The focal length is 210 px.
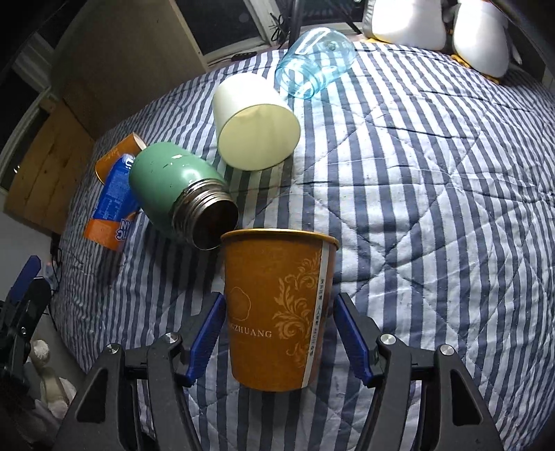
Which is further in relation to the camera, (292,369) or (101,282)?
(101,282)

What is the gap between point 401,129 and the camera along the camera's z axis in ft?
0.56

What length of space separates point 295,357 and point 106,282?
0.30 meters

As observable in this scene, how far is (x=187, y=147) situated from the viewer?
26.0 cm

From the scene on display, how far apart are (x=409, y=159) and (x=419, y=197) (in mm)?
41

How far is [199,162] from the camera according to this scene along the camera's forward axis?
166 millimetres

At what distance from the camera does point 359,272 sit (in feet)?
0.49

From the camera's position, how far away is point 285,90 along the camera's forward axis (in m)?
0.23

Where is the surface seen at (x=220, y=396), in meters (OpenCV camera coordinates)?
(-0.051, 0.137, 0.146)

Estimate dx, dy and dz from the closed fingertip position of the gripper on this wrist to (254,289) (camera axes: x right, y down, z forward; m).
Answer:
(-0.013, -0.012, -0.027)

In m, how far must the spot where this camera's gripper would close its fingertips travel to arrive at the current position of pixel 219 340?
0.08

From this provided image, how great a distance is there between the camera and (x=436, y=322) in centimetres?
11.7

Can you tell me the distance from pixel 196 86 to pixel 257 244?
0.42 m

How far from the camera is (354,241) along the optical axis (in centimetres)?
15.8

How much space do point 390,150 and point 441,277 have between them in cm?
12.2

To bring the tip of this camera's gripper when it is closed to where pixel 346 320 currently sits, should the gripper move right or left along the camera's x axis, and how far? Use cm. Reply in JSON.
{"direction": "right", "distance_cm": 3.3}

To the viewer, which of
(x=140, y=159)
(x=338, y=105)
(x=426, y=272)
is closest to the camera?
(x=426, y=272)

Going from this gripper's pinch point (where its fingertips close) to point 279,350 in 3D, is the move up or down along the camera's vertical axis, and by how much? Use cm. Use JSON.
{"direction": "down", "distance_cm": 1.9}

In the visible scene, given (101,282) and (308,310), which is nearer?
(308,310)

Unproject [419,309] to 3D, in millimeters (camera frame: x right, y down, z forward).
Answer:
(103, 51, 125)

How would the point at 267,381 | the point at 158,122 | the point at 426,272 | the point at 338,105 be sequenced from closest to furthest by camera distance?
the point at 267,381 → the point at 426,272 → the point at 338,105 → the point at 158,122

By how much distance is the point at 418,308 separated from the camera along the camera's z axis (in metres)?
0.13

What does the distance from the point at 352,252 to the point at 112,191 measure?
0.927 ft

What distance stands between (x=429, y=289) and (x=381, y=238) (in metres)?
0.06

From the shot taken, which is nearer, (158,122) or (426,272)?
(426,272)

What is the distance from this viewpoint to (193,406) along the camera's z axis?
0.488 ft

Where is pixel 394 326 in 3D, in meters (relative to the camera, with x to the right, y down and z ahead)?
(0.083, 0.062, 0.128)
